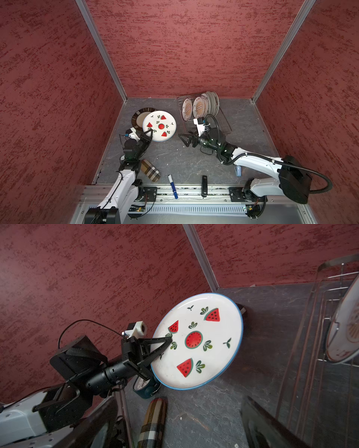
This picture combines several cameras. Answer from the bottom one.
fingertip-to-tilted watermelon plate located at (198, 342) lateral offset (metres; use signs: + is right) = +0.045
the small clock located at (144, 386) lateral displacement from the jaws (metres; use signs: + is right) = -0.107
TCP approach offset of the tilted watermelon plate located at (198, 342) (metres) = 0.156
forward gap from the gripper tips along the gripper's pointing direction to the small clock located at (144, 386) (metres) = 0.245
